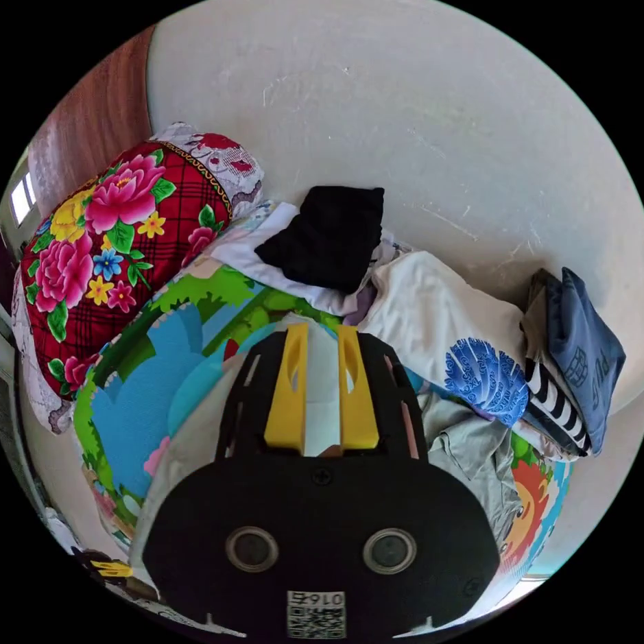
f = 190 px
Which is closer to the camera if you compare the surface at column 427, row 343 and the surface at column 404, row 422? The surface at column 404, row 422.
At what distance from the camera does the surface at column 444, row 198 appear? Around 37.5 cm.
What's the distance from my viewpoint to the surface at column 318, row 271? Around 38.2 cm.
Compute the depth of the surface at column 389, row 222 in camera coordinates. Around 50.7 cm.
Which is closer to where the photo was taken from, the surface at column 352, row 237 or the surface at column 363, row 328? The surface at column 363, row 328.
need distance the surface at column 363, row 328 to the surface at column 427, row 343 Around 11.3 cm.
